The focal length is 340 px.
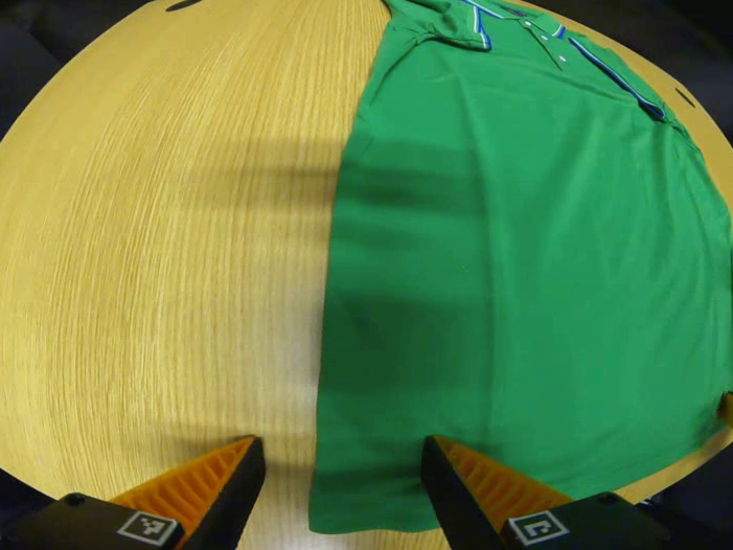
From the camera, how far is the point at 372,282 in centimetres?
14.9

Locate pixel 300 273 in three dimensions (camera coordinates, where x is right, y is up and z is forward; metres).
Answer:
(-0.030, 0.001, 0.149)

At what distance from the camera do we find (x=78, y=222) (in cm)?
14.5

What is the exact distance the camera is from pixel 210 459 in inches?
4.05

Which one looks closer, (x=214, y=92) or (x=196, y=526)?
(x=196, y=526)

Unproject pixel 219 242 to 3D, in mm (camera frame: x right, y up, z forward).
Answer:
(-70, 20, 149)

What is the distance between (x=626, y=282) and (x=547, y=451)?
0.12 m

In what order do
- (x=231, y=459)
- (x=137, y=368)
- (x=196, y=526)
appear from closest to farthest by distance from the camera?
(x=196, y=526)
(x=231, y=459)
(x=137, y=368)

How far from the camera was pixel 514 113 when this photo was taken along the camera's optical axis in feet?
0.60

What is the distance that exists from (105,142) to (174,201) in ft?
0.33

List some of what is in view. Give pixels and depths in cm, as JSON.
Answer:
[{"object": "round wooden table", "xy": [133, 246], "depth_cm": 14.3}]

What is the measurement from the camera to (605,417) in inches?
5.38

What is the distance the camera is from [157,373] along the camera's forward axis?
130 mm

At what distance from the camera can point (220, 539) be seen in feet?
0.21

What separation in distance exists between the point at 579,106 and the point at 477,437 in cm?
28.3

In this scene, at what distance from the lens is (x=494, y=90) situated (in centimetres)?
18.9

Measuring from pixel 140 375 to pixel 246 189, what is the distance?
11.8 cm

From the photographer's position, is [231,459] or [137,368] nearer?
[231,459]
